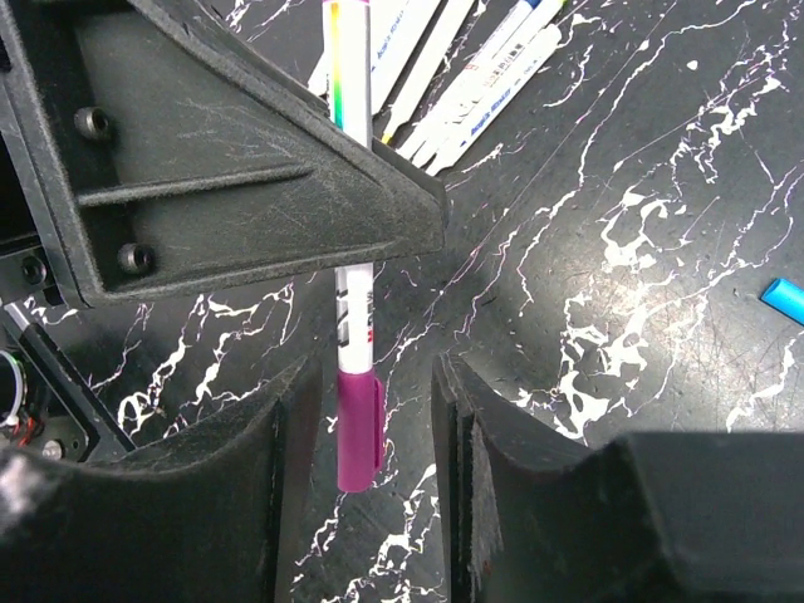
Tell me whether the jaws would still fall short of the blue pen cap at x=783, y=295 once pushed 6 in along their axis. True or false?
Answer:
False
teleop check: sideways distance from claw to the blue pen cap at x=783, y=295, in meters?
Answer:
right: 0.185
